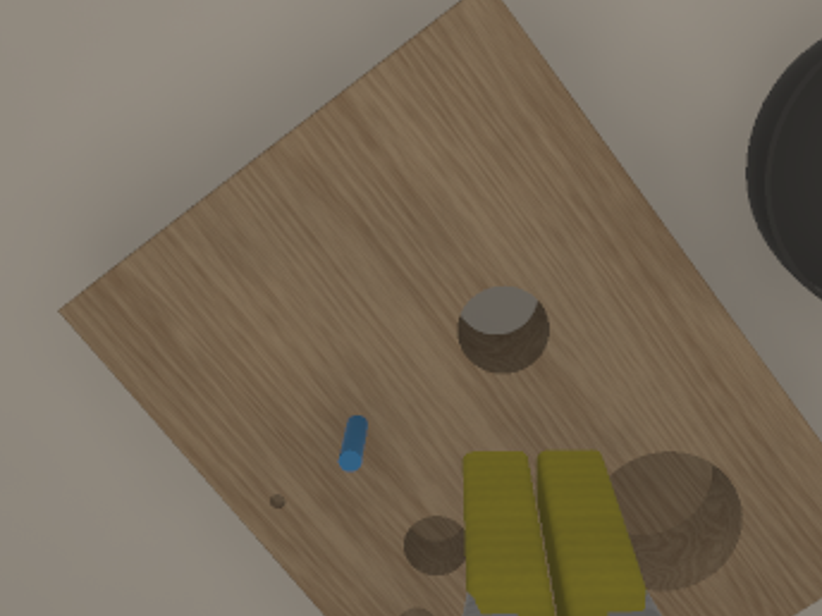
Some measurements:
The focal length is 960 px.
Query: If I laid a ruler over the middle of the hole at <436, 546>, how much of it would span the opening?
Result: Approx. 2 centimetres
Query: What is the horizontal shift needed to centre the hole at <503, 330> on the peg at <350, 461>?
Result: Approx. 5 centimetres
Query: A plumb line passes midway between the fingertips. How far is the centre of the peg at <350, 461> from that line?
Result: Approx. 6 centimetres
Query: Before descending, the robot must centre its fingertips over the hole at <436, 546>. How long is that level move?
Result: Approx. 9 centimetres
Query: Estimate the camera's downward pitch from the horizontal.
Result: Approx. 72°
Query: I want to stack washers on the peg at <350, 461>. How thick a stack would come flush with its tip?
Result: Approx. 2 centimetres
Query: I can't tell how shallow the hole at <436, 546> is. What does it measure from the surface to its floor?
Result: Approx. 2 centimetres
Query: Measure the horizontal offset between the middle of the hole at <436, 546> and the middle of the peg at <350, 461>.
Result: Approx. 4 centimetres
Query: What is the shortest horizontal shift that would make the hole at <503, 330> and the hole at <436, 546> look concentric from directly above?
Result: Approx. 7 centimetres
